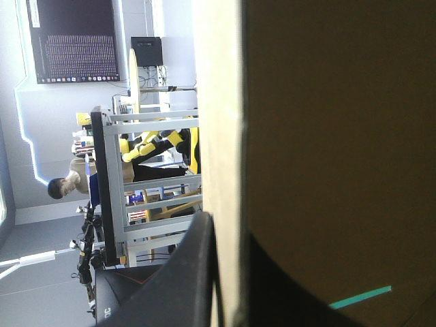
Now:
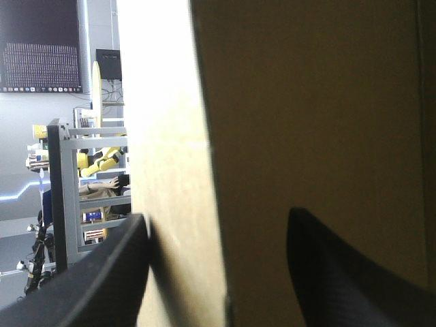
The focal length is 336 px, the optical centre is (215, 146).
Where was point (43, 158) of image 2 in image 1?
[88, 144]
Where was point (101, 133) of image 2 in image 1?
[139, 118]
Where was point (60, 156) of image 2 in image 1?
[104, 141]
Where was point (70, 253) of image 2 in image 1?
[117, 233]
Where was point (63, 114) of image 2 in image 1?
[102, 102]
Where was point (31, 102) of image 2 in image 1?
[72, 92]
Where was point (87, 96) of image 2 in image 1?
[125, 84]
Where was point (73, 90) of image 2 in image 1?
[111, 78]
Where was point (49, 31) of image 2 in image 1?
[86, 22]
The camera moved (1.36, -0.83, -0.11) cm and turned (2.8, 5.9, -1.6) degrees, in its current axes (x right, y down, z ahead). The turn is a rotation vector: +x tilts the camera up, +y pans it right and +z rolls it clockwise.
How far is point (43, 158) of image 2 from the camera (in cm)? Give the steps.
In image 1: (88, 144)
Lens distortion: small
With the camera's turn undone = (88, 144) rotated by (-2.8, -5.9, 1.6) degrees = (46, 157)
Parallax in x = 46 − 43 = 3 px, too small to triangulate
Estimated depth ≈ 271.0 cm
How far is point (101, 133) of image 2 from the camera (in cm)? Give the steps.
In image 1: (139, 118)
Lens distortion: small
With the camera's turn undone = (139, 118) rotated by (-2.8, -5.9, 1.6) degrees = (103, 131)
Parallax in x = 103 − 101 = 2 px, too small to triangulate
Estimated depth ≈ 204.1 cm
